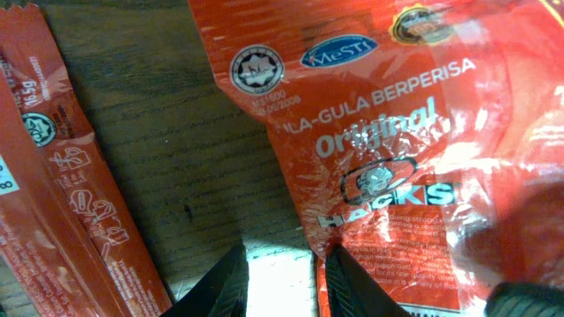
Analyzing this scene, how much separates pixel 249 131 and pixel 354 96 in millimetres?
34

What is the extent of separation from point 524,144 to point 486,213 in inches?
0.86

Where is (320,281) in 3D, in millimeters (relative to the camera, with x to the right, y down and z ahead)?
(13, 44, 103)

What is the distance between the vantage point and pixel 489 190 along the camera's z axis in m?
0.08

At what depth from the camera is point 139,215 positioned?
85 millimetres

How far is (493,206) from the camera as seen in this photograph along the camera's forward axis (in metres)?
0.08

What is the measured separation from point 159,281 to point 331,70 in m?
0.08

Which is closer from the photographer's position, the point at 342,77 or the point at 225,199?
the point at 342,77

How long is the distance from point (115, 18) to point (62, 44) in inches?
0.58

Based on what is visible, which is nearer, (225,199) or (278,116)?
(278,116)

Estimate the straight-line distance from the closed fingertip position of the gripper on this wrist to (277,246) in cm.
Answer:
0.5

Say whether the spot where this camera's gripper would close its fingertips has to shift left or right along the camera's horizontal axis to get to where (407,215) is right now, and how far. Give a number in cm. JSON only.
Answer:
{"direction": "right", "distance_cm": 3.7}

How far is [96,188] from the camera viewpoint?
7.4 centimetres

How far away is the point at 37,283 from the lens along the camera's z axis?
73mm

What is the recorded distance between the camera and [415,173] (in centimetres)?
7.7

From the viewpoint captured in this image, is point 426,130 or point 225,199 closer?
point 426,130

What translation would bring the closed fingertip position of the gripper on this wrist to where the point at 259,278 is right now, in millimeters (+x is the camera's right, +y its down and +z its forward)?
(-8, 8, 4)

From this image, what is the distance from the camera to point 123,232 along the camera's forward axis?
78 mm

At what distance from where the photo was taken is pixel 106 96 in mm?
76

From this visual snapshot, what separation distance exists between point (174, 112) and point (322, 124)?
0.04 m

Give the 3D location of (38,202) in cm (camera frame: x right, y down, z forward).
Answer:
(-6.0, 1.1, 6.9)

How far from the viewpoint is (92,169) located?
0.241 ft

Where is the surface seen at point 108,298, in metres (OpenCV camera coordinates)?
(-0.049, 0.039, 0.079)
